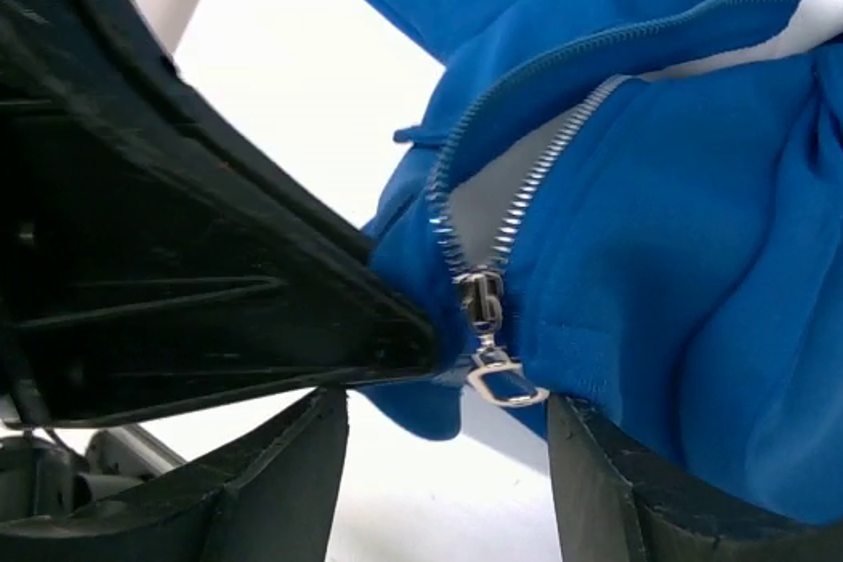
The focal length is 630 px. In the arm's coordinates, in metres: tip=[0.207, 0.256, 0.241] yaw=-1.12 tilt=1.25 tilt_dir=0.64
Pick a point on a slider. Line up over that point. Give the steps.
Slider: at (479, 298)
Spot straight below the gripper: (444, 397)
Offset right in the picture ≈ 0.013 m
Offset up in the picture ≈ 0.020 m
Picture right, in the arm's axes = (cos(yaw), sin(yaw)) = (cos(-1.12), sin(-1.12)) = (0.436, -0.900)
Picture up, in the arm's axes = (-sin(yaw), cos(yaw)) = (0.900, 0.436)
Move = offset right × picture right + offset up × picture up = 0.013 × (0.436, -0.900) + 0.020 × (0.900, 0.436) = (0.024, -0.003) m
Goal = tip + move = (0.207, 0.256) + (0.024, -0.003) = (0.231, 0.253) m
Length of the move = √(0.024² + (-0.003)²) = 0.024 m
Lined up before moving (within 0.02 m)? 0.024 ≥ 0.02, so no
